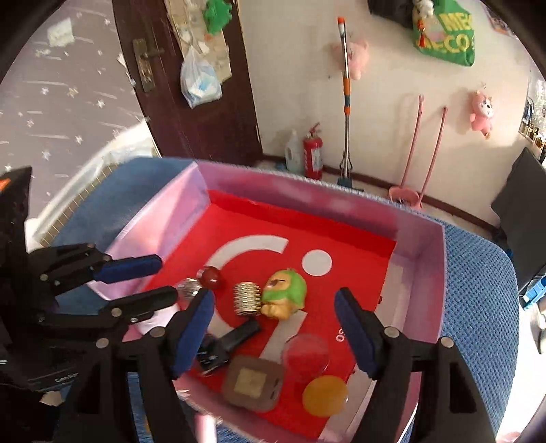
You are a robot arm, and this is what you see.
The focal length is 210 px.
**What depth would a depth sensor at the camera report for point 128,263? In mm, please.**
131 mm

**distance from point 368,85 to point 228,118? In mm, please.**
841 mm

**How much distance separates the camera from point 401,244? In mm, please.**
198 mm

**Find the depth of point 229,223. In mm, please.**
279 mm

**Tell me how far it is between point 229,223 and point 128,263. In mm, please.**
161 mm

